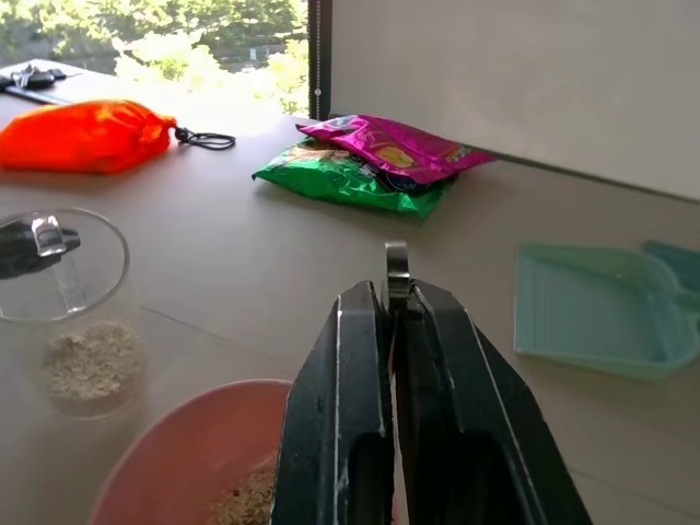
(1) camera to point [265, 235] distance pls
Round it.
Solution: It's roughly 43 cm from the lens.
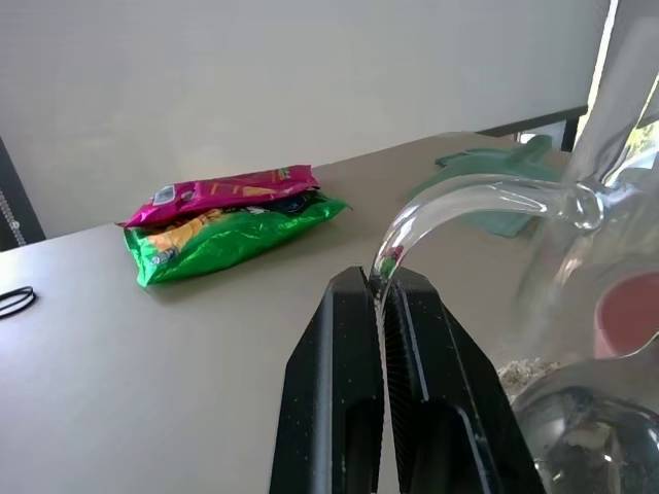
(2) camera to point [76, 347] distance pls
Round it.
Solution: It's roughly 27 cm from the lens.
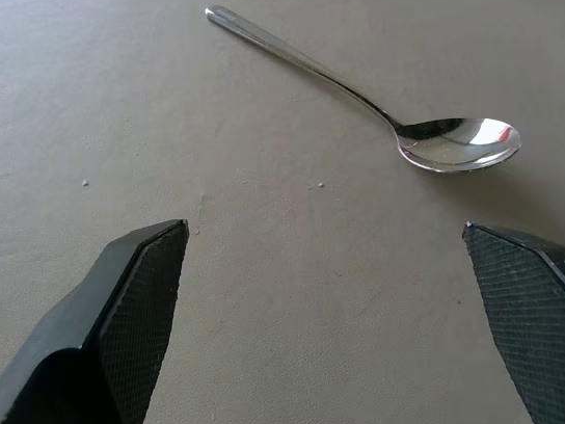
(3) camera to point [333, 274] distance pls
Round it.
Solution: It's roughly 15 cm from the lens.
